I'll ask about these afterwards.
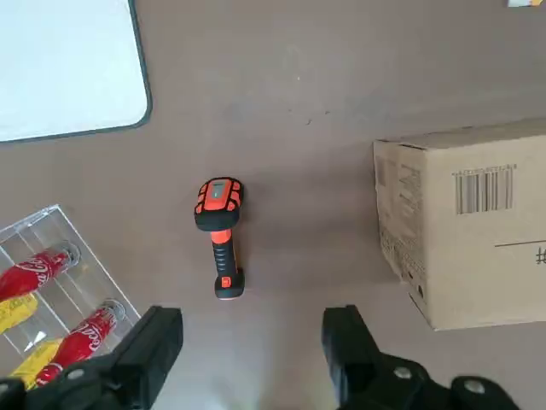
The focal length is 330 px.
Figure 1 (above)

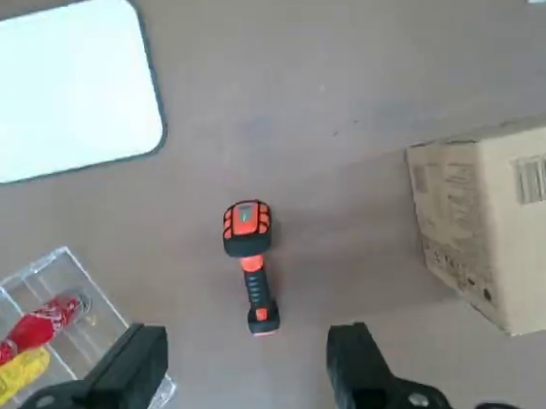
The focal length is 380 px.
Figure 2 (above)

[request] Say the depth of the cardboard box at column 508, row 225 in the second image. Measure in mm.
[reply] 361
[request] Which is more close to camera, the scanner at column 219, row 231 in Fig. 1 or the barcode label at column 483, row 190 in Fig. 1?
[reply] barcode label
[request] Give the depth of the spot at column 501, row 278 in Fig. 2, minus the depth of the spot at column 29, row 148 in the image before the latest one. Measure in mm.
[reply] -211
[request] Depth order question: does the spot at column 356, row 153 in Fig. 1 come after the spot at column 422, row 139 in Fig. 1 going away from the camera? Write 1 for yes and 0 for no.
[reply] 1
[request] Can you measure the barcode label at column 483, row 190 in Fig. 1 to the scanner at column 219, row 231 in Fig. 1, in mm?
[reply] 340
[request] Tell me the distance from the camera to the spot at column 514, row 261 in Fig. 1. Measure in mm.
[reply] 338
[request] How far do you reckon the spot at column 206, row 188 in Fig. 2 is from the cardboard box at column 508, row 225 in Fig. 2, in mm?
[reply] 415
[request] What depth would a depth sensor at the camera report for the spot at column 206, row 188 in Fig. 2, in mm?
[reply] 603
